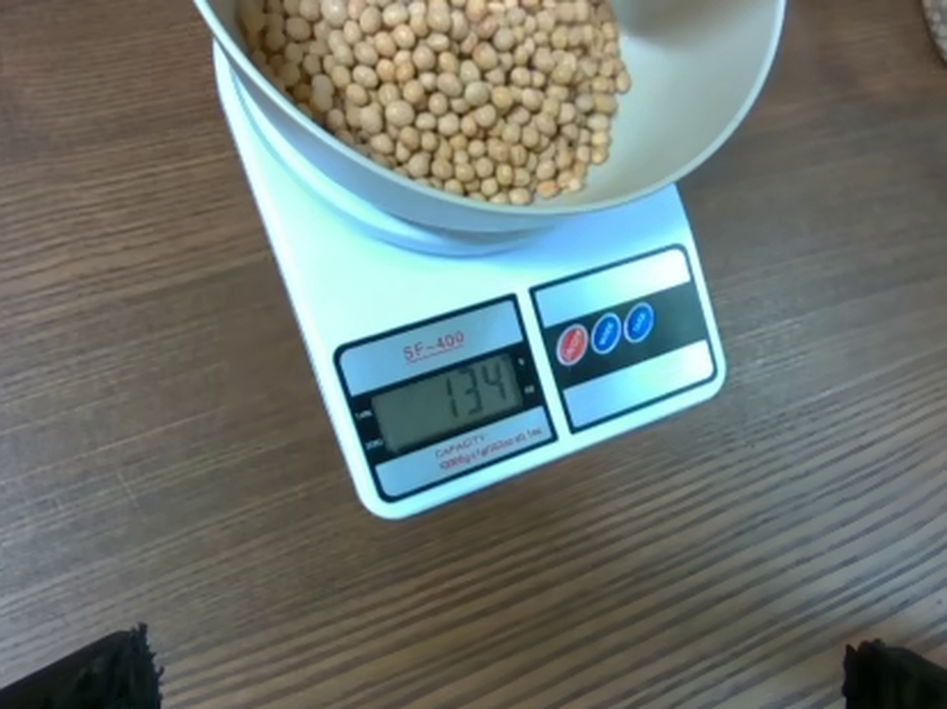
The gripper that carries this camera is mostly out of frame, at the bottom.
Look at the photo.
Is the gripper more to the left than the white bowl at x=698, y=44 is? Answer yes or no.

Yes

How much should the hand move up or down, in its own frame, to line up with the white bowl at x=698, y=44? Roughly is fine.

Up 0.07 m

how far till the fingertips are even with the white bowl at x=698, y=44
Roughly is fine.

0.19 m

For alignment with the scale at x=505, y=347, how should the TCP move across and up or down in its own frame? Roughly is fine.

Left 0.01 m, down 0.02 m

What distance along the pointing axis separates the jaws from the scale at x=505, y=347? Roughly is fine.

0.18 m

